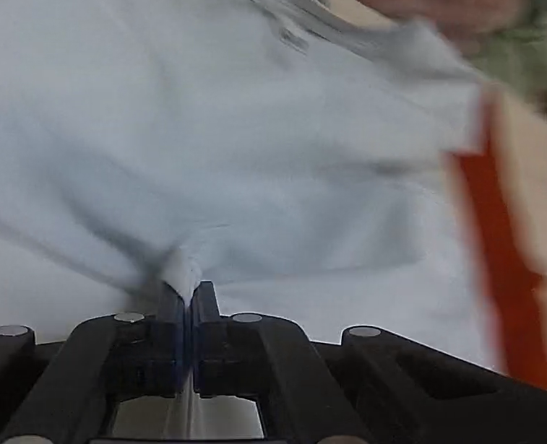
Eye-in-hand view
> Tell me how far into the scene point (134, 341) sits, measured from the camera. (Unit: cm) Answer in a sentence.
The distance between the lens and point (134, 341) is 10.1 cm.
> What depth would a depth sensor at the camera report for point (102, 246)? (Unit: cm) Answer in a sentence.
Point (102, 246) has a depth from the camera of 16.8 cm.
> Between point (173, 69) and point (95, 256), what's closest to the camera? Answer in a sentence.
Looking at point (173, 69) and point (95, 256), the camera sits closer to point (95, 256).
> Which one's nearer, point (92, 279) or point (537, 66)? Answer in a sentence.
Looking at point (92, 279) and point (537, 66), what sits nearer the lens is point (92, 279).
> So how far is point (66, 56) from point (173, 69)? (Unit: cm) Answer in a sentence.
The straight-line distance between point (66, 56) and point (173, 69) is 4.7 cm.
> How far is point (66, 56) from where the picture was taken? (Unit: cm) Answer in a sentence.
Point (66, 56) appears at a camera distance of 19.2 cm.
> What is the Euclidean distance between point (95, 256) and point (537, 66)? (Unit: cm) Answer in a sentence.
Measured in 3D, the distance from point (95, 256) to point (537, 66) is 120.0 cm.
